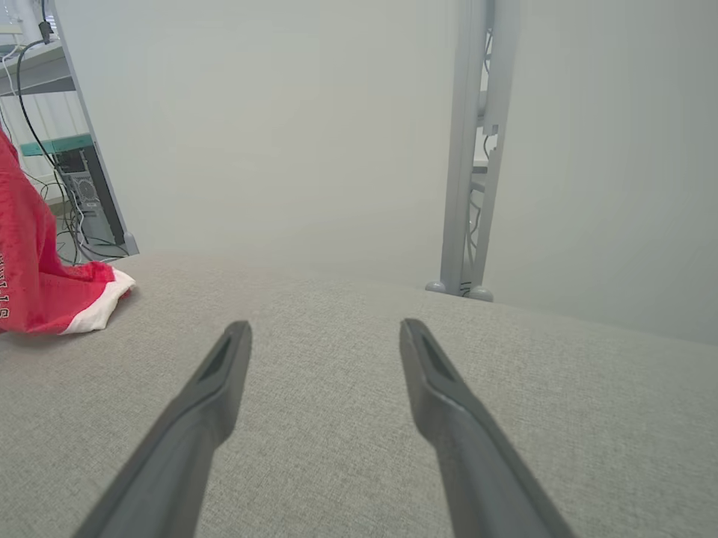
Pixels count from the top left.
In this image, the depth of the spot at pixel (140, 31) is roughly 76 centimeters.
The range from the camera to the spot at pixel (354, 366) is 27 centimeters.
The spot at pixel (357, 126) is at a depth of 64 centimeters.
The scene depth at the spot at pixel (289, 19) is 62 centimeters.
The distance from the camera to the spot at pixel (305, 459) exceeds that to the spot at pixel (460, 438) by 12 centimeters.
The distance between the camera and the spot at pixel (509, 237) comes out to 61 centimeters.
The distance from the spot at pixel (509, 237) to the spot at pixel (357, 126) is 31 centimeters.
